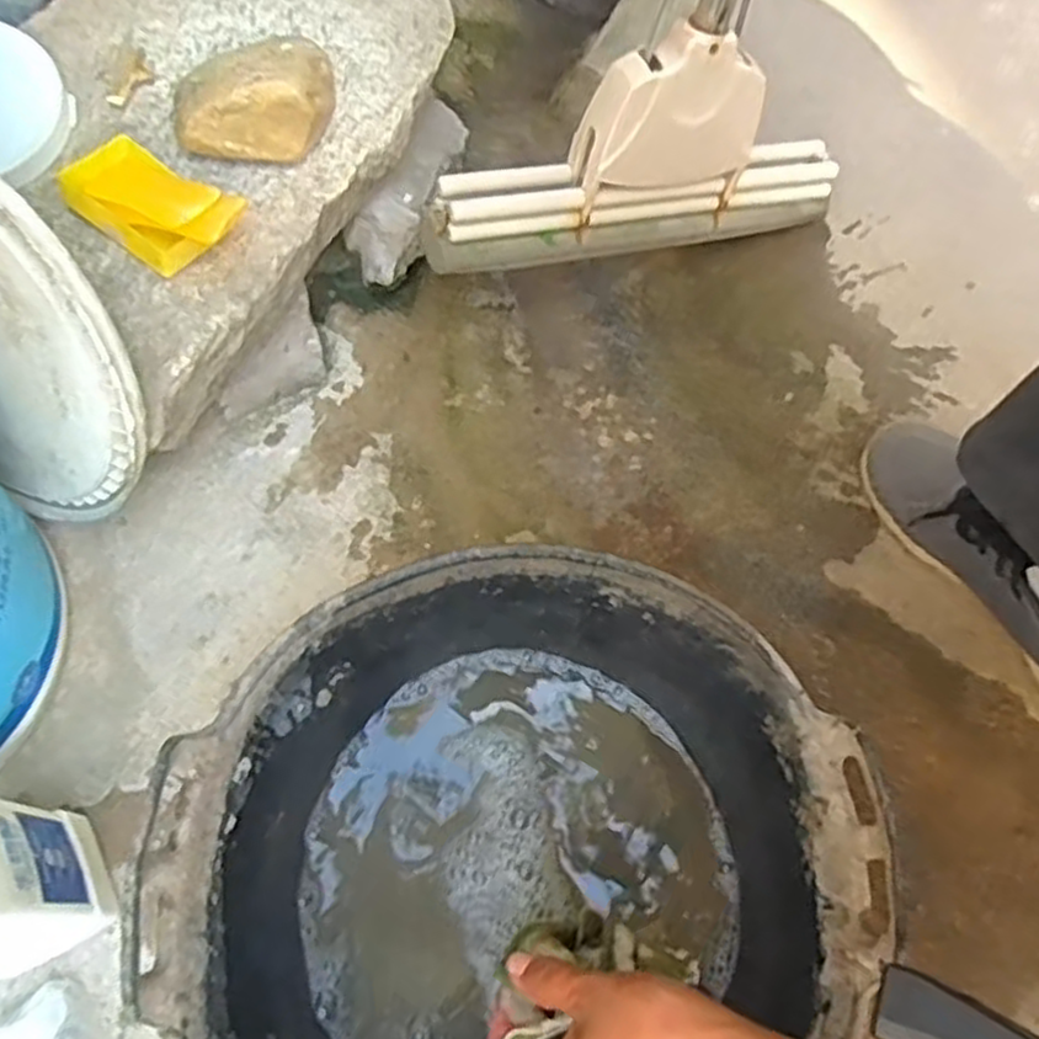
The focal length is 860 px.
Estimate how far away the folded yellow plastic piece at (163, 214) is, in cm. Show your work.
Opposite edges: (86, 155), (213, 247)
True span ≈ 11.0 cm
Span in pixels = √((213 − 86)² + (247 − 155)²) = 157 px
Depth = focal length × true span ÷ span in pixels = 860 × 11.0 ÷ 157 = 60.3 cm
